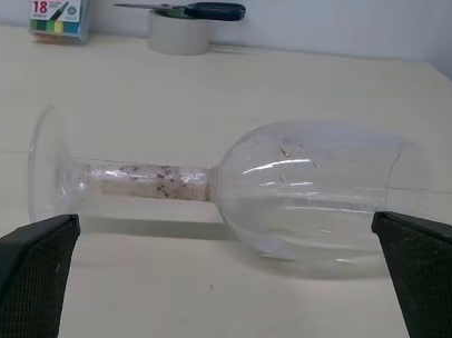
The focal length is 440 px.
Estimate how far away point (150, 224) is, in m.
0.250
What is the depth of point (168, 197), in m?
0.230
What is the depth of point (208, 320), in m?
0.199
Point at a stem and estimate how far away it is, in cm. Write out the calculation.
Position in the image: (100, 176)
Endpoints: (79, 176), (210, 185)
Apparent size = √((210 − 79)² + (185 − 176)²) = 131 px
Real size ≈ 6.8 cm
Distance = focal length × real size ÷ apparent size = 440 × 6.8 ÷ 131 = 22.8 cm
